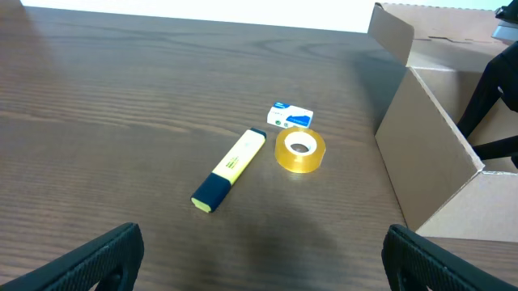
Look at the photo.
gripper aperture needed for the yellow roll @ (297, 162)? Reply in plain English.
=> The estimated width of the yellow roll @ (297, 162) is 5.4 cm.
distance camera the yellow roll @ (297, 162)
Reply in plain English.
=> The yellow roll @ (297, 162) has a depth from the camera of 28.1 cm.
